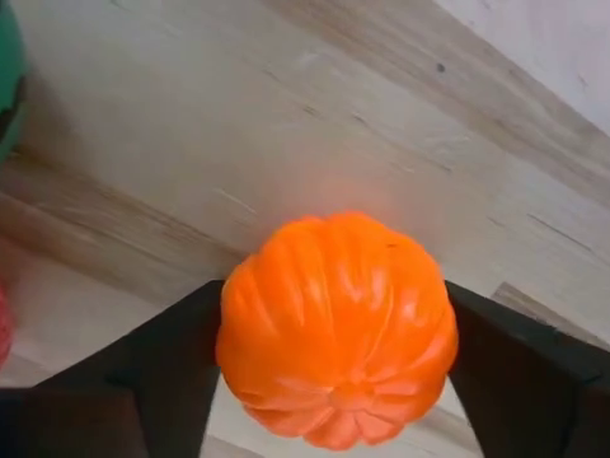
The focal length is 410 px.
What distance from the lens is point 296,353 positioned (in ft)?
0.253

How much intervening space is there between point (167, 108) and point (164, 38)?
0.015 meters

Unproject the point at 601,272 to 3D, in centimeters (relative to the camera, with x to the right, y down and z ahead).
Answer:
(8.4, 1.2, 11.7)

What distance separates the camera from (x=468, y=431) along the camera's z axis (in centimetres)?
13.5

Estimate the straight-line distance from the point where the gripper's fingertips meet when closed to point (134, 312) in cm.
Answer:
5.6

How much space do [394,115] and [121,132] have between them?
0.064m

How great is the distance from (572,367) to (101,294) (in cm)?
10.6

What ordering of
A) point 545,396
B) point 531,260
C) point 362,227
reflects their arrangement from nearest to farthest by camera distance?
point 545,396, point 362,227, point 531,260

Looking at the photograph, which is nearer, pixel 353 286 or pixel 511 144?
pixel 353 286

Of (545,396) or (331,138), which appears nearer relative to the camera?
(545,396)

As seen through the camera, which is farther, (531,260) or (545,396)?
(531,260)

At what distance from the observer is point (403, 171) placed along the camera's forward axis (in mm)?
103

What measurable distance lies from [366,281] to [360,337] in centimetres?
1.0

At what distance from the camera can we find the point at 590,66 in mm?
97

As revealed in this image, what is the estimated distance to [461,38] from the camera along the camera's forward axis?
9.3cm

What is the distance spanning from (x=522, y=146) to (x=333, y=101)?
0.160ft

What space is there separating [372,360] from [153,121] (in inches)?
2.78

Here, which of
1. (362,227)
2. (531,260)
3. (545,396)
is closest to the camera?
(545,396)

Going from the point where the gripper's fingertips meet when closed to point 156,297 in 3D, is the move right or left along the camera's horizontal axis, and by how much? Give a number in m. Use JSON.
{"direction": "left", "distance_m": 0.049}

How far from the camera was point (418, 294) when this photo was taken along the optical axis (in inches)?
3.21

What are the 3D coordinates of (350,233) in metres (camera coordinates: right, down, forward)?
(0.010, 0.001, 0.088)

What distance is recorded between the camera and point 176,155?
0.321 feet

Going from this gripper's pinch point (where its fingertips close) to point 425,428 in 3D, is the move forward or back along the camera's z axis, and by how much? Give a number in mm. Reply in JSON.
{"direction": "forward", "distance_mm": 24}

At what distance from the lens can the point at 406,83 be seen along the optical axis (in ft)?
0.313

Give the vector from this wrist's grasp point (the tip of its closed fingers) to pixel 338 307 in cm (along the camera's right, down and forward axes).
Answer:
(-0.3, -0.3, -3.1)

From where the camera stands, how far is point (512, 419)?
0.075 meters

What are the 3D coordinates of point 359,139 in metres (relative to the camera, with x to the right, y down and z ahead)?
(0.013, -0.021, 0.099)
